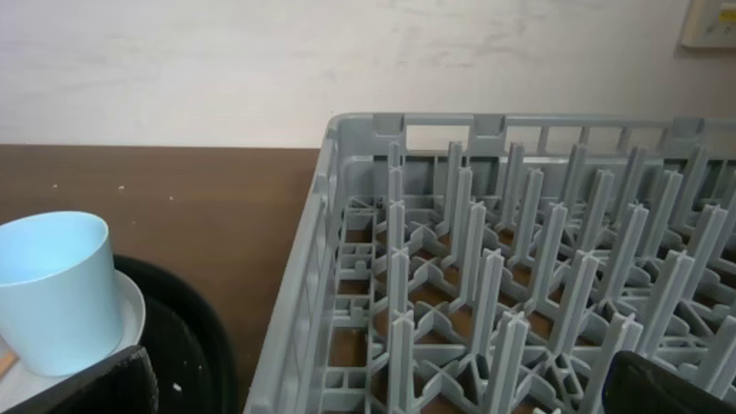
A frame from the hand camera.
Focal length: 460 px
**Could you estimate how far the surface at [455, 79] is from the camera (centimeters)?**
57.9

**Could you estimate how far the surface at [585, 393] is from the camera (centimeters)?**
25.3

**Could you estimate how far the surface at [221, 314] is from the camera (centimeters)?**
35.7

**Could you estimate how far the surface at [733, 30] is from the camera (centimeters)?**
52.7

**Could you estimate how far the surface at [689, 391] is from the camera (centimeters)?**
7.3

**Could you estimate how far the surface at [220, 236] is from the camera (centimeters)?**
45.0

